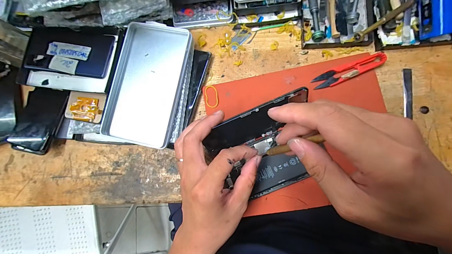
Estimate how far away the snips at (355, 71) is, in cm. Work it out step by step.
Opposite edges: (314, 88), (387, 58)
Actual span ≈ 11.4 cm
Span in the image = √((387 − 314)² + (88 − 58)²) = 79 px
Focal length ≈ 200 px
Distance from the camera = focal length × actual span / span in the image = 200 × 11.4 / 79 = 28.9 cm
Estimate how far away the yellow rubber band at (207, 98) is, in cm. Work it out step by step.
Opposite edges: (210, 85), (212, 108)
Actual span ≈ 3.6 cm
Span in the image = √((212 − 210)² + (108 − 85)²) = 23 px
Distance from the camera = focal length × actual span / span in the image = 200 × 3.6 / 23 = 31.3 cm
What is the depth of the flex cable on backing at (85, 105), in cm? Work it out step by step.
Opposite edges: (67, 102), (103, 109)
Actual span ≈ 5.8 cm
Span in the image = √((103 − 67)² + (109 − 102)²) = 37 px
Distance from the camera = focal length × actual span / span in the image = 200 × 5.8 / 37 = 31.4 cm
